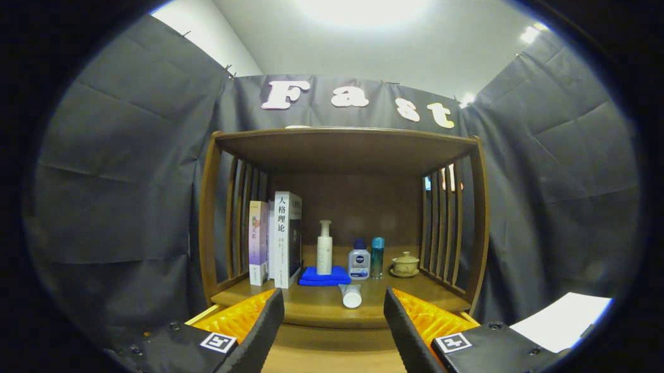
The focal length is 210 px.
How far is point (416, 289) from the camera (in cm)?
46.7
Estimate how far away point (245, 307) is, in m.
0.107
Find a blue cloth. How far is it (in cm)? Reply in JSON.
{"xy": [338, 278], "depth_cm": 51.9}
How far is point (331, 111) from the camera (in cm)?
110.3
